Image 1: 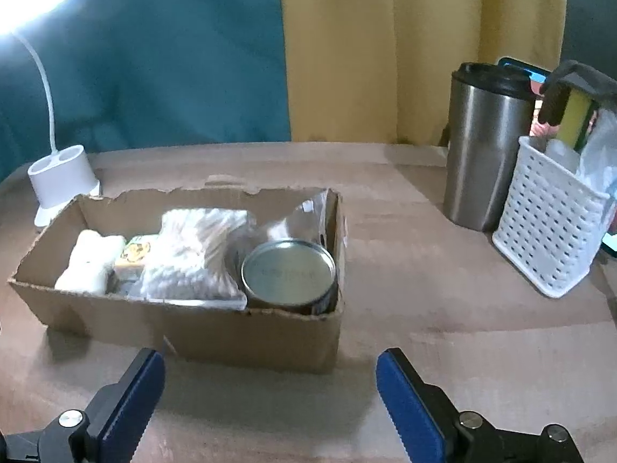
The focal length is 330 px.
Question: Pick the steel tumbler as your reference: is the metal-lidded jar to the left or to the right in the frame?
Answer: Left

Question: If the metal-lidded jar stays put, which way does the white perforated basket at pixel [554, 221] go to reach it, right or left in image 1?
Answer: Left

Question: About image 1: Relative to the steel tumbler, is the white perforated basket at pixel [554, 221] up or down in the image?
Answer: Down

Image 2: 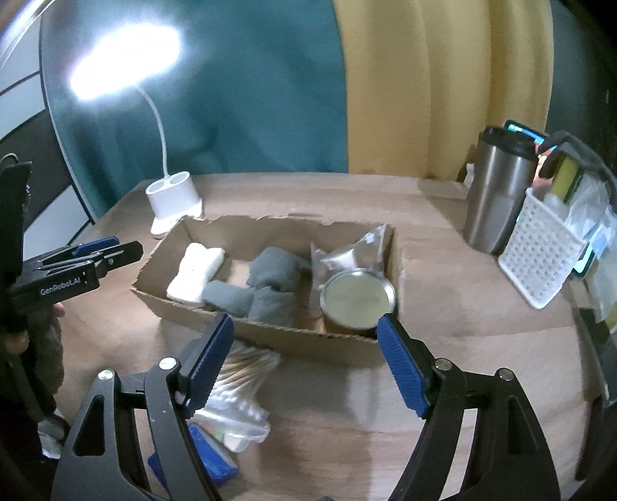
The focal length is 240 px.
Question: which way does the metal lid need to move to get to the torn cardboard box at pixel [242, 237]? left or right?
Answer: Left

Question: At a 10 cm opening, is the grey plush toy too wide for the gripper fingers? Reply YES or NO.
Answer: NO

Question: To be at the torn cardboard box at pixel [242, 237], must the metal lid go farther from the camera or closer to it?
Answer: Farther

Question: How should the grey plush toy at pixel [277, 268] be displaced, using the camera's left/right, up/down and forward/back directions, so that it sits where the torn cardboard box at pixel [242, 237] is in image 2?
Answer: Left: 4.6 cm, up: 3.3 cm, forward: 4.5 cm

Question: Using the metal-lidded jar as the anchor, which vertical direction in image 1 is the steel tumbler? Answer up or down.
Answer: Up

